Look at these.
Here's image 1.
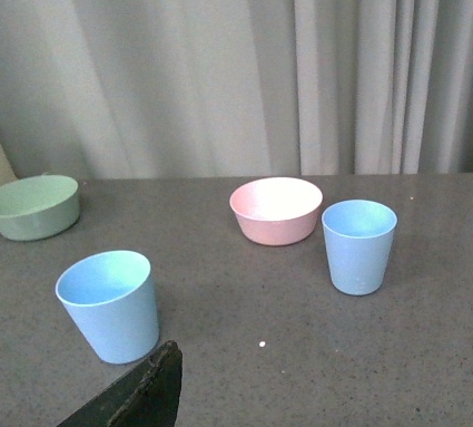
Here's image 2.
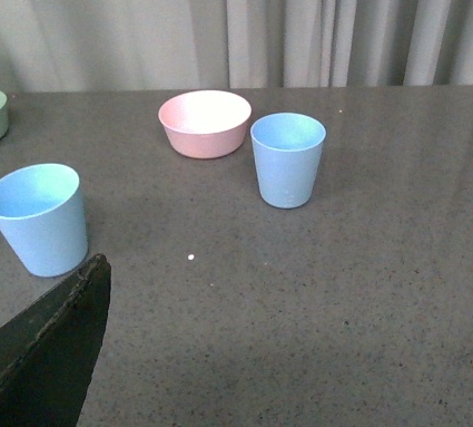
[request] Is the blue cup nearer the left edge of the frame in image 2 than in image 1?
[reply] Yes.
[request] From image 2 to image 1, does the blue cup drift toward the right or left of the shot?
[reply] Right.
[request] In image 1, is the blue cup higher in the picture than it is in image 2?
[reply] No.
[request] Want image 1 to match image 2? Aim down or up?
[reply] Down.
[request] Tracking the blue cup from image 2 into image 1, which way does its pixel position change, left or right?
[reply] Right.
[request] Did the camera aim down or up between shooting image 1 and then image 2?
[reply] Down.
